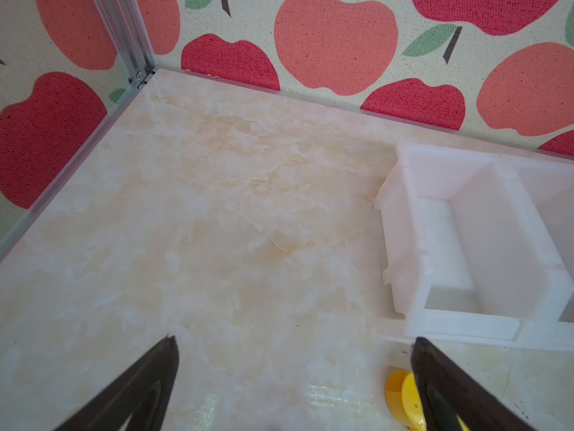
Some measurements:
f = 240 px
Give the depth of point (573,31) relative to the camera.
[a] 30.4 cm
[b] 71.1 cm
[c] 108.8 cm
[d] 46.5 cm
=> [a] 30.4 cm
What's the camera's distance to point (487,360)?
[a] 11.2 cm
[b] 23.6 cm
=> [b] 23.6 cm
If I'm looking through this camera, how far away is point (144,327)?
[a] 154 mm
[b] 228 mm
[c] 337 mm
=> [b] 228 mm
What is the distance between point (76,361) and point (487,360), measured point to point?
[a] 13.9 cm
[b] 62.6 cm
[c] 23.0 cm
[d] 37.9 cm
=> [d] 37.9 cm
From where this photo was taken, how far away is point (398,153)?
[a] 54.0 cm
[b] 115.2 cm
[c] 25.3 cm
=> [c] 25.3 cm
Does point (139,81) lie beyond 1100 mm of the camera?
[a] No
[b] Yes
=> [a] No
